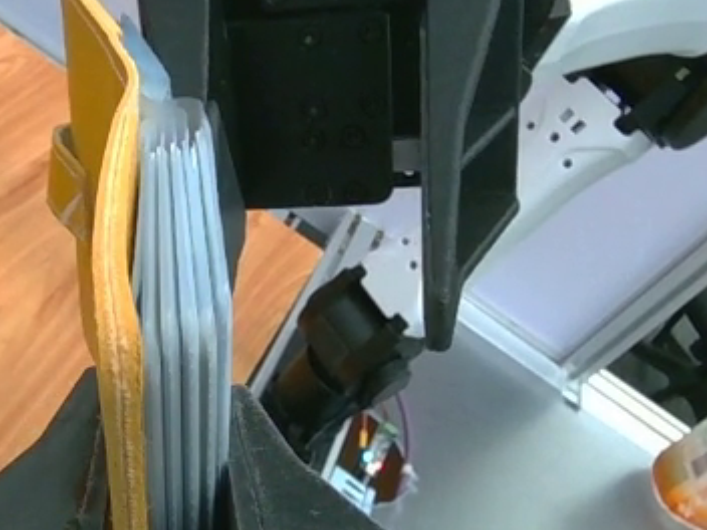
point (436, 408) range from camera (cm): 82.6
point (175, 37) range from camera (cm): 18.3
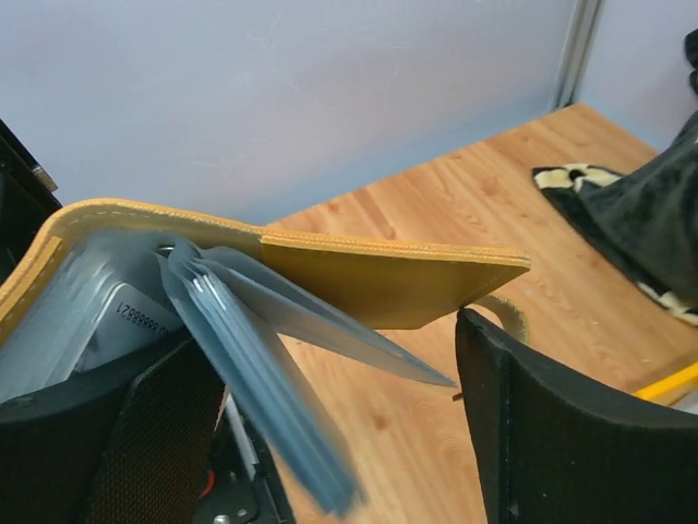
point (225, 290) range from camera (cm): 9.4
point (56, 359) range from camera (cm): 9.0
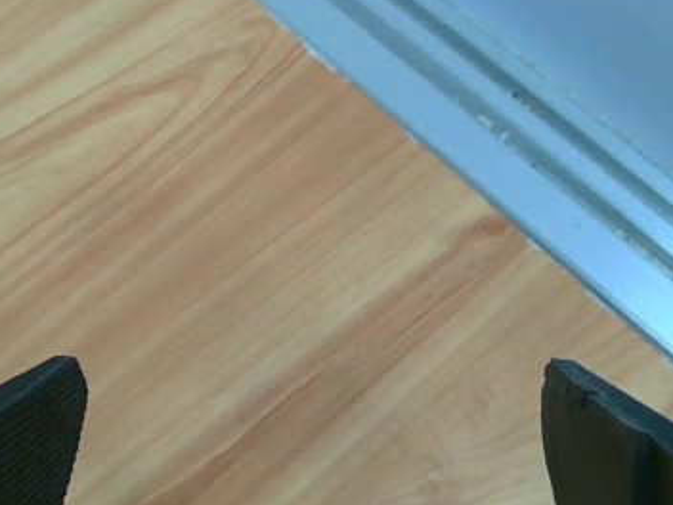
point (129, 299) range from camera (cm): 25.5
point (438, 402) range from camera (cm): 24.2
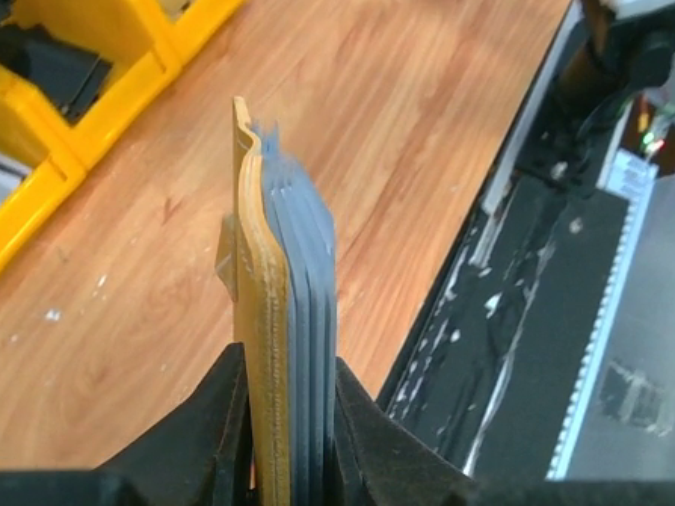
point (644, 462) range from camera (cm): 47.3
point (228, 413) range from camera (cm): 10.5
